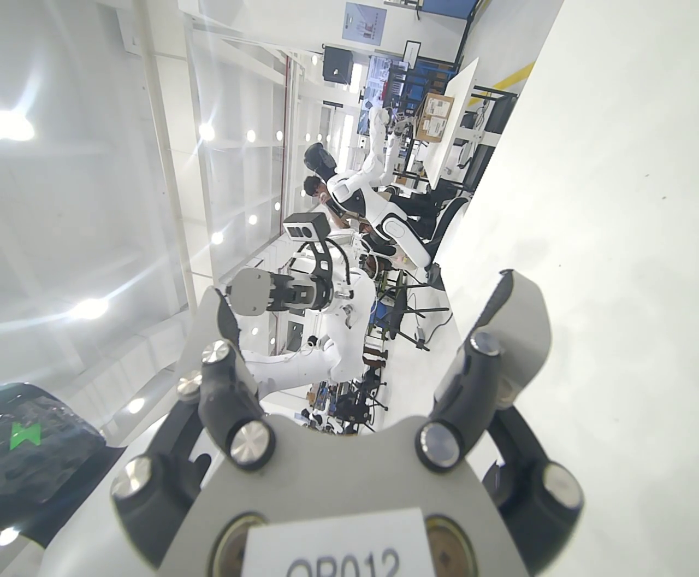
The spot at pixel (248,298) has a depth from the camera of twenty-eight centimetres.
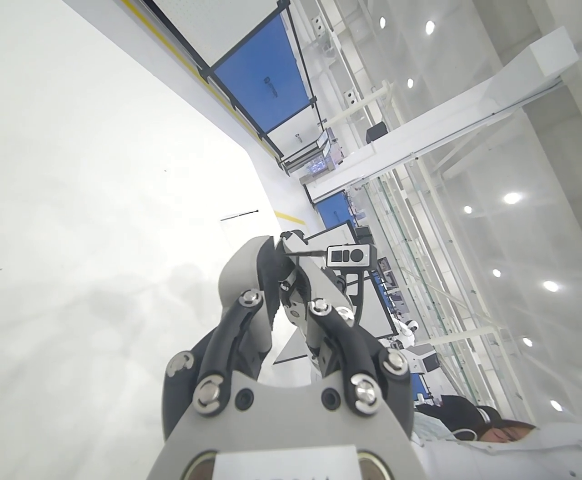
The spot at pixel (471,39) has a depth from the camera of two hundred fifteen centimetres.
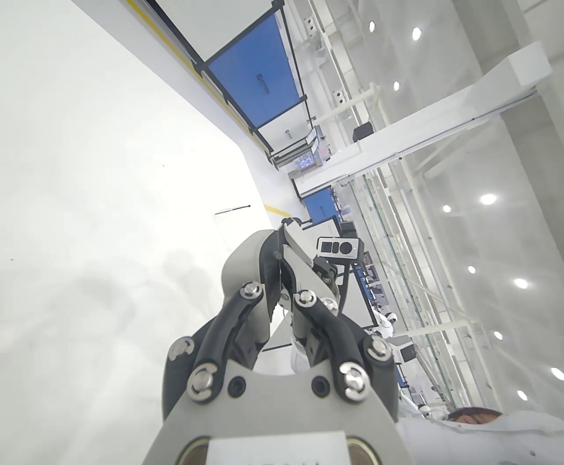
The spot at pixel (432,156) has a depth from the camera of three hundred twenty-six centimetres.
